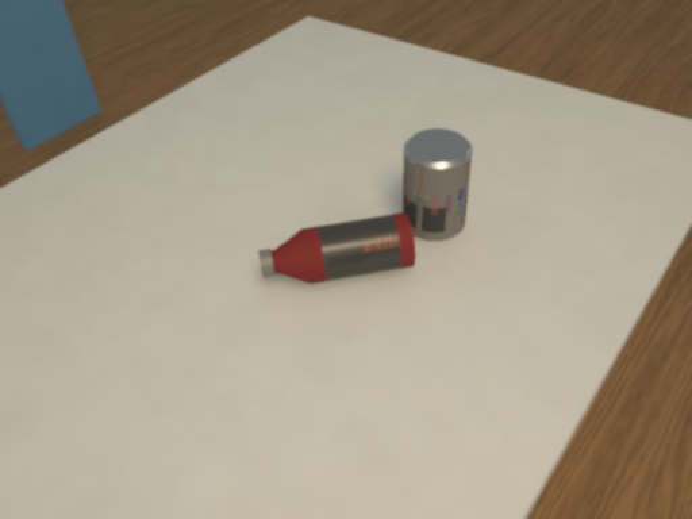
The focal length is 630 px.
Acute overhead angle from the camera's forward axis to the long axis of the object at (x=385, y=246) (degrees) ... 82
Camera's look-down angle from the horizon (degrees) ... 43
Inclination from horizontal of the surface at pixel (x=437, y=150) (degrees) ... 0
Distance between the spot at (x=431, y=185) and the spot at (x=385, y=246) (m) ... 0.08
